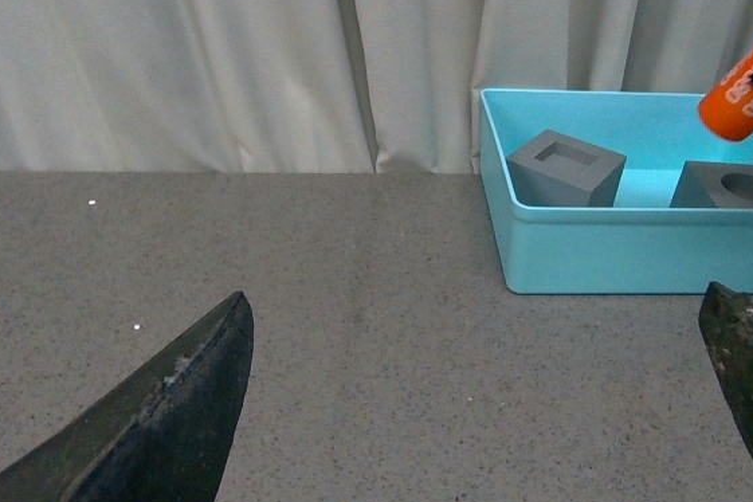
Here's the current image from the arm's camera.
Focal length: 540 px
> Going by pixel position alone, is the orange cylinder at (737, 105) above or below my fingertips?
Above.
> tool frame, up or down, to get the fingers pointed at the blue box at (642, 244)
Down.
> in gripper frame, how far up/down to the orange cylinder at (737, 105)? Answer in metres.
Down: 0.057 metres.
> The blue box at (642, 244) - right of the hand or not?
Yes.
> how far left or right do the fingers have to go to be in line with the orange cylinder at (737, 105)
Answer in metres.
Right: 0.213 metres.
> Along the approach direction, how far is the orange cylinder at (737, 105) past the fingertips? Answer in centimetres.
27.8 centimetres.
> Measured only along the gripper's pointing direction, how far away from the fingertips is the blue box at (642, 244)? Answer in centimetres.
28.8 centimetres.
